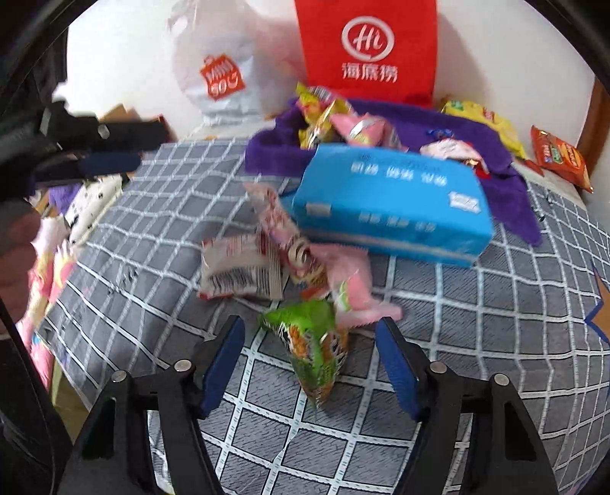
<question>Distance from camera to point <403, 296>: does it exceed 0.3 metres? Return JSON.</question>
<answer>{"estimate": false}</answer>
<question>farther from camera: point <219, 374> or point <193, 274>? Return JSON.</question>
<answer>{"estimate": "point <193, 274>"}</answer>
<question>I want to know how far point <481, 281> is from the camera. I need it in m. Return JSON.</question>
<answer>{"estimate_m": 0.165}</answer>
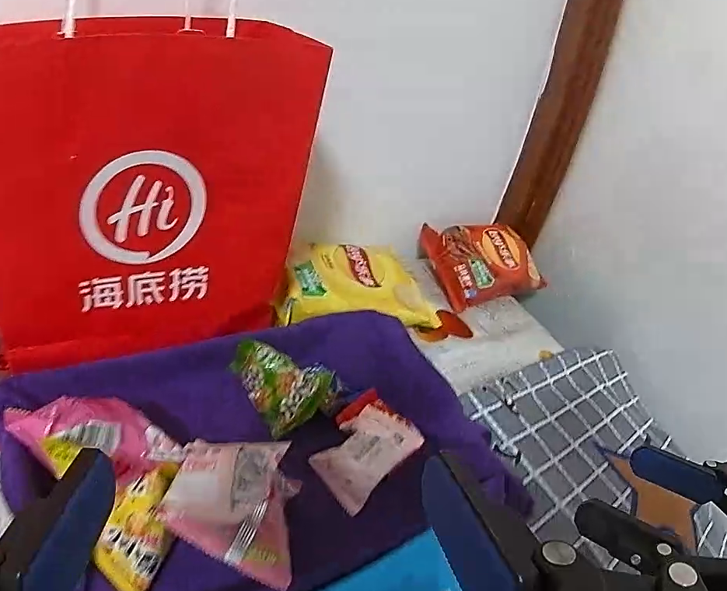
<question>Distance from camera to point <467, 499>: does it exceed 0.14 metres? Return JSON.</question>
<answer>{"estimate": false}</answer>
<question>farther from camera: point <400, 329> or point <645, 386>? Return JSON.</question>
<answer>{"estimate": "point <645, 386>"}</answer>
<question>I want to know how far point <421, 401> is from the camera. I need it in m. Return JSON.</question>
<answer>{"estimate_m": 0.398}</answer>
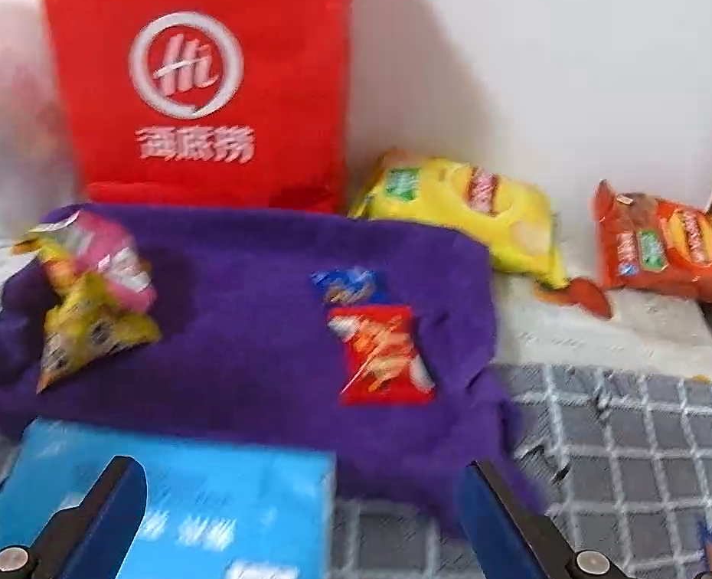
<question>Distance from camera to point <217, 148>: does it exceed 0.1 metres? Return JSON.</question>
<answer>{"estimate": true}</answer>
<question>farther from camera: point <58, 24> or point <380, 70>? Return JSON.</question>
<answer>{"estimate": "point <380, 70>"}</answer>
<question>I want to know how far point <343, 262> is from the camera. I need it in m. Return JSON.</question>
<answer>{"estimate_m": 0.367}</answer>
